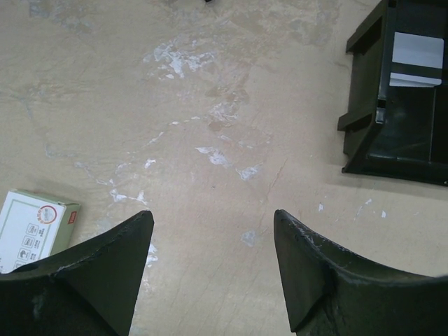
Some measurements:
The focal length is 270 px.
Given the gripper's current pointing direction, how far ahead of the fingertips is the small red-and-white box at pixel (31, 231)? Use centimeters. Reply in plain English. Measured along the approach axis, the fingertips are short of the small red-and-white box at pixel (31, 231) by 4.7 centimeters.
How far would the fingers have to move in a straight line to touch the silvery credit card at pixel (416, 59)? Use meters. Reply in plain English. The separation between the fingertips and the silvery credit card at pixel (416, 59) measures 0.304 meters.
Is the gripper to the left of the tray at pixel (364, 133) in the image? Yes.
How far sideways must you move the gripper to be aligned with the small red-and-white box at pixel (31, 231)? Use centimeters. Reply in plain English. The horizontal offset in the image from the tool tip to the small red-and-white box at pixel (31, 231) is 17.5 centimeters to the left.
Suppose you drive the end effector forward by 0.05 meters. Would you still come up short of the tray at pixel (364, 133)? Yes.
